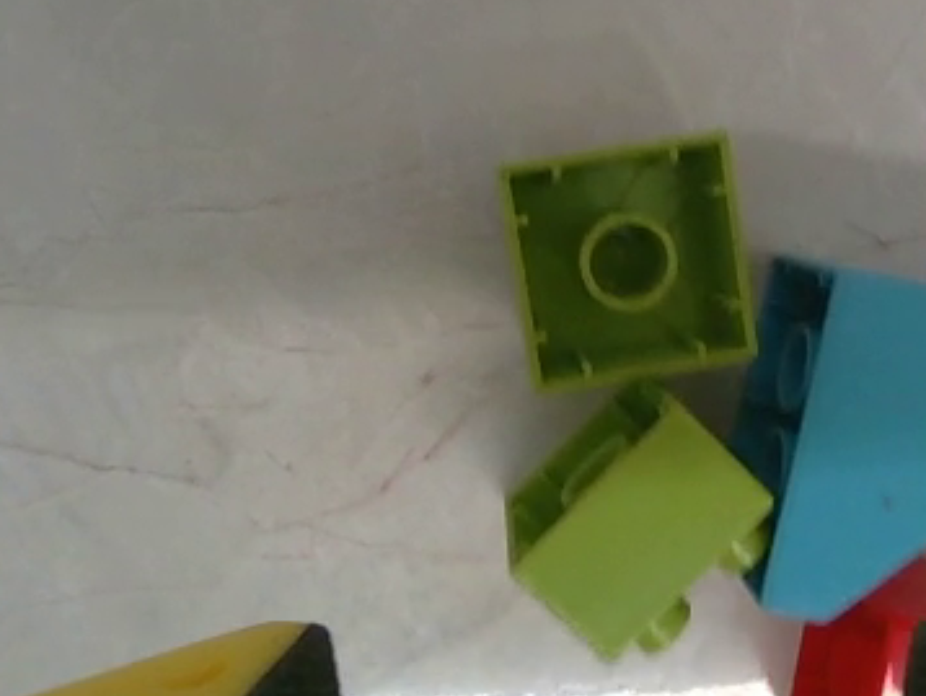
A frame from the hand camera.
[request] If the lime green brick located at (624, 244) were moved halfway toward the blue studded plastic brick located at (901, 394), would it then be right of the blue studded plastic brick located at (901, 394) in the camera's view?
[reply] no
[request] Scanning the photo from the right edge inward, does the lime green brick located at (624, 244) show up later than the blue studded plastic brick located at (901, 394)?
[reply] yes
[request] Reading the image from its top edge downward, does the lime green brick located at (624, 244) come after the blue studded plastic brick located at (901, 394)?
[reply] no
